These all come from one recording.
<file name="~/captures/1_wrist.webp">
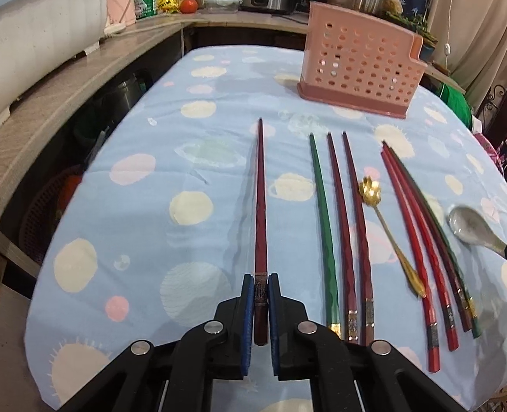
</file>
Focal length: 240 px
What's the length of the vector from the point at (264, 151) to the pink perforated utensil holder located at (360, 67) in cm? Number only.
19.2
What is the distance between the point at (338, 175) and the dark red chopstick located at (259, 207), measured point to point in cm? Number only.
8.9
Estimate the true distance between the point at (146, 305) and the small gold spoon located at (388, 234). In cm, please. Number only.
19.6
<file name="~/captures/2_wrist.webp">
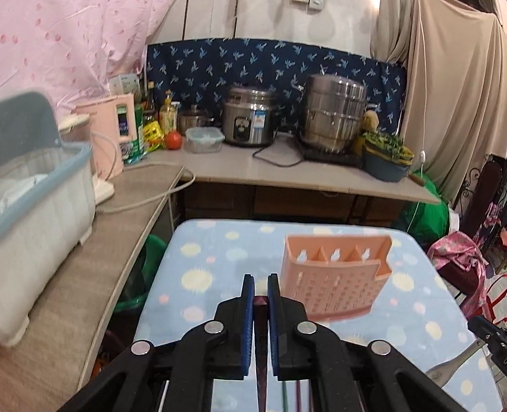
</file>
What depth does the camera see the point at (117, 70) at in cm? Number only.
85.8
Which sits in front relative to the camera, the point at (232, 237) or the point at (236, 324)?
point at (236, 324)
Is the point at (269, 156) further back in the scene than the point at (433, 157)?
No
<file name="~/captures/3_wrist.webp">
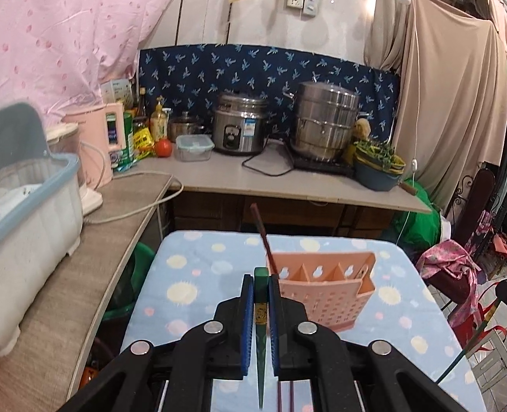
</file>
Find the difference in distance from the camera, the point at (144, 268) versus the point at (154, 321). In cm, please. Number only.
36.5
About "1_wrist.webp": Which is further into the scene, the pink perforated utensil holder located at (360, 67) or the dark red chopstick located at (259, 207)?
pink perforated utensil holder
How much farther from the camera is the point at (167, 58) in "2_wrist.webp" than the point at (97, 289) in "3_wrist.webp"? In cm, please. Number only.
70.8
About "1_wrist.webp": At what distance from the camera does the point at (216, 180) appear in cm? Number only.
20.4
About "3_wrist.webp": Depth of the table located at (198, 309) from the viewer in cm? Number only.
40.2
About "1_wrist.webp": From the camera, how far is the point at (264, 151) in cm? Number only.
23.2
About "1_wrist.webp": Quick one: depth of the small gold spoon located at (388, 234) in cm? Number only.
18.1
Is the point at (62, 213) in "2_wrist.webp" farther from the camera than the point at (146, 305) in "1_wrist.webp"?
Yes
